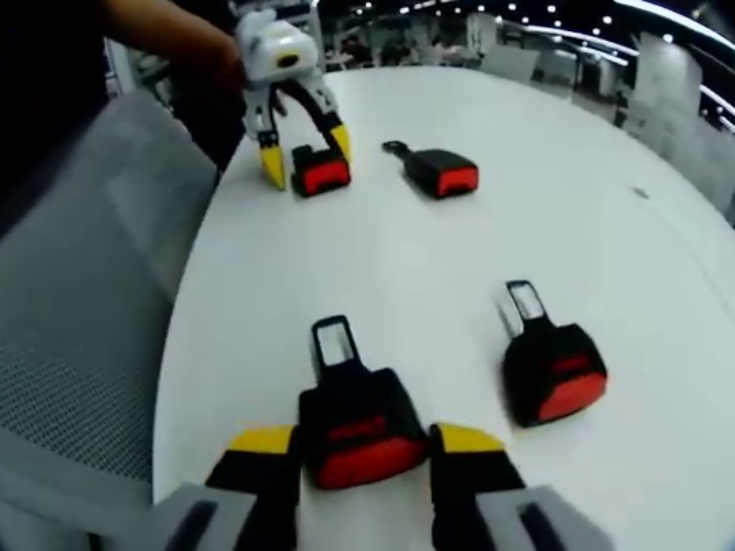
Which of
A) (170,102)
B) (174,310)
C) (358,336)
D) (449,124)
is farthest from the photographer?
(170,102)

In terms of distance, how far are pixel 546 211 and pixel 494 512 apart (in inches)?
10.58

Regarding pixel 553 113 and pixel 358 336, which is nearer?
pixel 358 336

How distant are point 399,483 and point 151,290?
8.73 inches

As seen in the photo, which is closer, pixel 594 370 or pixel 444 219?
pixel 594 370

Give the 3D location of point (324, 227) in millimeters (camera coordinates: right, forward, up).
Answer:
(-35, 233, 39)

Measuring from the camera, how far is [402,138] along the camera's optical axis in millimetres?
376

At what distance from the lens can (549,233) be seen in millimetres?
214

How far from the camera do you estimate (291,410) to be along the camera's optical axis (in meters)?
0.129

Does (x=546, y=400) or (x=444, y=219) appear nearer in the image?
(x=546, y=400)

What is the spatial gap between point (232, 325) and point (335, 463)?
11.6 centimetres

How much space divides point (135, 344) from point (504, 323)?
244mm

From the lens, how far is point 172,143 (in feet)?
0.910

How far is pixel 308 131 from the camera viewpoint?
43.9cm

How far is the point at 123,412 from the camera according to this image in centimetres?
11.1

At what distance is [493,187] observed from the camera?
0.269 meters

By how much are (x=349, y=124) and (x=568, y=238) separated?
0.387m

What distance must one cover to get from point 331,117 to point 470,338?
26.9 centimetres

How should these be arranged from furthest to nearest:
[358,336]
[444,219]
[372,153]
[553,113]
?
[553,113] > [372,153] > [444,219] > [358,336]

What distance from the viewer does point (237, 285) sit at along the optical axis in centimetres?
19.4

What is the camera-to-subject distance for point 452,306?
168 mm

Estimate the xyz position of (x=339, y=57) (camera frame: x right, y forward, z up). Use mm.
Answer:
(-384, 3574, 3477)

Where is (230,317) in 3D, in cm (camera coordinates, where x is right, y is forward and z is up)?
(-9.0, 17.3, -2.7)
